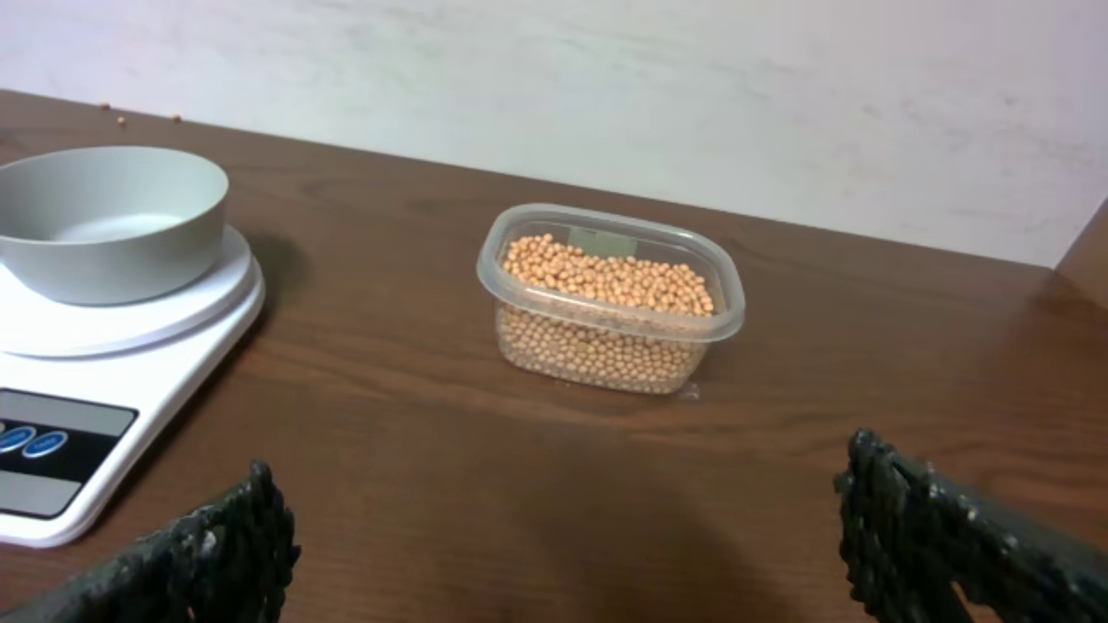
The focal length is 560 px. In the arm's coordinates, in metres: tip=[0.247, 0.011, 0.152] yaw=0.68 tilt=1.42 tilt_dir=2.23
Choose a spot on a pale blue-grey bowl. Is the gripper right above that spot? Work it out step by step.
Pale blue-grey bowl: at (111, 220)
Going straight down, the gripper lands: below the picture
Error right in the picture ≈ -0.263 m
Error up in the picture ≈ 0.258 m
Picture right, in the arm's axes = (cos(yaw), sin(yaw)) = (cos(0.68), sin(0.68)) = (0.778, 0.629)
Picture up, in the arm's axes = (-sin(yaw), cos(yaw)) = (-0.629, 0.778)
Move = error right × picture right + error up × picture up = -0.263 × (0.778, 0.629) + 0.258 × (-0.629, 0.778) = (-0.367, 0.035) m
Goal = tip + move = (0.247, 0.011) + (-0.367, 0.035) = (-0.120, 0.046) m
Distance to move = √((-0.367)² + 0.035²) = 0.369 m
Lined up (within 0.02 m)? 0.369 ≥ 0.02, so no
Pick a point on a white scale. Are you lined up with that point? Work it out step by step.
White scale: at (70, 416)
Going straight down, the gripper lands: below the picture
Error right in the picture ≈ -0.205 m
Error up in the picture ≈ 0.126 m
Picture right, in the arm's axes = (cos(yaw), sin(yaw)) = (cos(0.68), sin(0.68)) = (0.778, 0.629)
Picture up, in the arm's axes = (-sin(yaw), cos(yaw)) = (-0.629, 0.778)
Move = error right × picture right + error up × picture up = -0.205 × (0.778, 0.629) + 0.126 × (-0.629, 0.778) = (-0.239, -0.031) m
Goal = tip + move = (0.247, 0.011) + (-0.239, -0.031) = (0.008, -0.020) m
Distance to move = √((-0.239)² + (-0.031)²) = 0.241 m
Lined up (within 0.02 m)? 0.241 ≥ 0.02, so no
